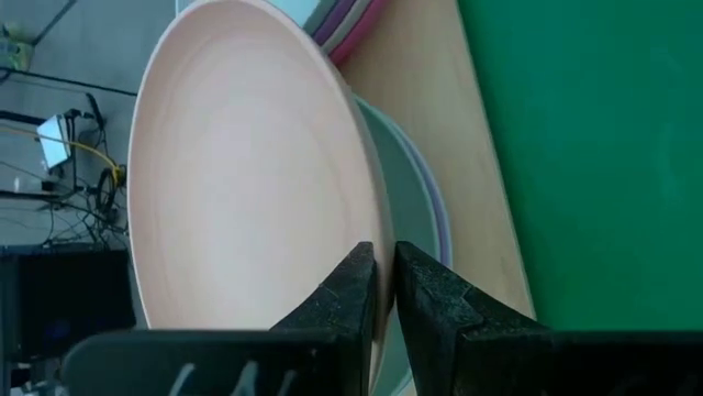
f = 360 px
**Distance the end effector must still advance to draw even with the wooden board at (x=461, y=164)? Measure in centimetres. Tell me briefly.**
Roughly 8.9 centimetres.

**Where does the wooden board at (x=461, y=164) sit laterally compared with the fingertips? Measure in centimetres. Tell me briefly.**
4.7 centimetres right, more or less.

